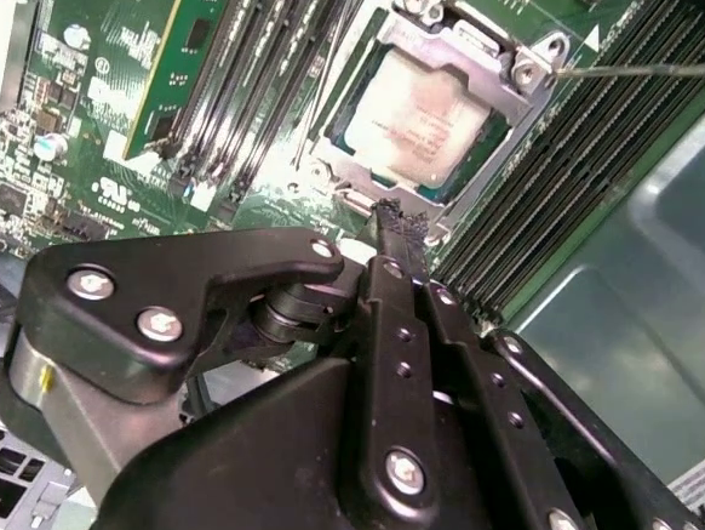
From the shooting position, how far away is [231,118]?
181 millimetres

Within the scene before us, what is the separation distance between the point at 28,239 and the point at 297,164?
129 mm

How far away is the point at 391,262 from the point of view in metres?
0.126

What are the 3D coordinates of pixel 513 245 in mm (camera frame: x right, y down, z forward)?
(69, -8, 206)

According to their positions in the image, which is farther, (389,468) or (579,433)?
(579,433)

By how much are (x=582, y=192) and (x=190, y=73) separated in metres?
0.155

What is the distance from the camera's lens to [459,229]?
8.02 inches

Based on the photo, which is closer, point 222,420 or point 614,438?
point 222,420

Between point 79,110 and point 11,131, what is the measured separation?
31 mm

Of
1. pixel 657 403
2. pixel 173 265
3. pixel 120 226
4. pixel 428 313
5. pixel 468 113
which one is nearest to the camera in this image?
pixel 173 265

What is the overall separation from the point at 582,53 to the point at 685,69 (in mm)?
57

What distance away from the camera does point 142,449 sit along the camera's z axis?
0.198 ft

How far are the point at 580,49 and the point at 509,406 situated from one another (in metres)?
0.141

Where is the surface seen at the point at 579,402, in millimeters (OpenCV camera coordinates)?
(51, 31, 108)

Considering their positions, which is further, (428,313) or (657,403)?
(657,403)

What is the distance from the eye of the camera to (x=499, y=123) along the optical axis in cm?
18.0

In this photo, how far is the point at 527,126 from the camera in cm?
18.2

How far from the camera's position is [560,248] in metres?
0.207

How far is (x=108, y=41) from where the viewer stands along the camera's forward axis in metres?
0.172

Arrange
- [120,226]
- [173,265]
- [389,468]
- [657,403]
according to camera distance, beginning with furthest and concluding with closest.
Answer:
[120,226] → [657,403] → [173,265] → [389,468]

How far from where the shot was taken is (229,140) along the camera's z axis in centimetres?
18.5

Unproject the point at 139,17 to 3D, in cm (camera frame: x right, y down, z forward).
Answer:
(-7.4, -8.6, 16.7)

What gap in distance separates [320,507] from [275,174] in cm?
15.2
